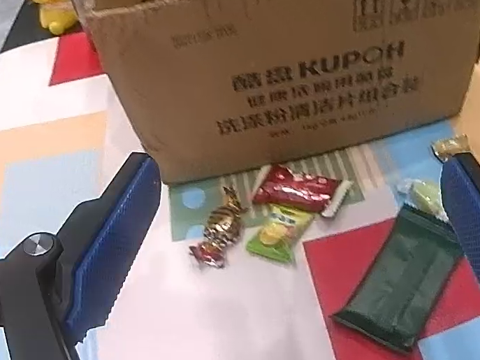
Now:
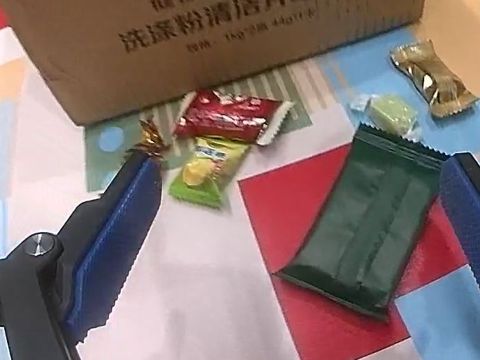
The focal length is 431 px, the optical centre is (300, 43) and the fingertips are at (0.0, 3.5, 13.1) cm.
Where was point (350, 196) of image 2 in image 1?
[391, 260]
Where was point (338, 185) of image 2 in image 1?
[383, 251]
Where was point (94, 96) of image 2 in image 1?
[184, 163]
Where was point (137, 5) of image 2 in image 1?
[236, 102]
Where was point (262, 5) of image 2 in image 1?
[335, 106]
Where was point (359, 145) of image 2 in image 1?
[401, 221]
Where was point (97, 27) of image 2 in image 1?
[199, 115]
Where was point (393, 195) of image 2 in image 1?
[424, 262]
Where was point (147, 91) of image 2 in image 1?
[229, 162]
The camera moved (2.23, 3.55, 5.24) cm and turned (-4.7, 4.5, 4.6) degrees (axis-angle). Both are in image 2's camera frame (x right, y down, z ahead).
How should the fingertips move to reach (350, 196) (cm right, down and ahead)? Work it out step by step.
Same point in image 1: (391, 260)
Lens distortion: too large to triangulate
Depth by eye ~ 19.0 cm
Right of the camera ~ 2.3 cm
Down from the camera ~ 7.1 cm
Offset = (right, down, depth) - fingertips = (2.3, 7.1, 19.0) - (0.0, 3.5, 13.1) = (2.3, 3.6, 5.9) cm
Would the fingertips close on that exact spot? no
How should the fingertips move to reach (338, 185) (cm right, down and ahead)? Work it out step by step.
Same point in image 1: (383, 251)
Lens distortion: too large to triangulate
Depth by eye ~ 19.5 cm
Right of the camera ~ 1.8 cm
Down from the camera ~ 6.7 cm
Offset = (right, down, depth) - fingertips = (1.8, 6.7, 19.5) - (0.0, 3.5, 13.1) = (1.8, 3.2, 6.4) cm
Would the fingertips close on that exact spot? no
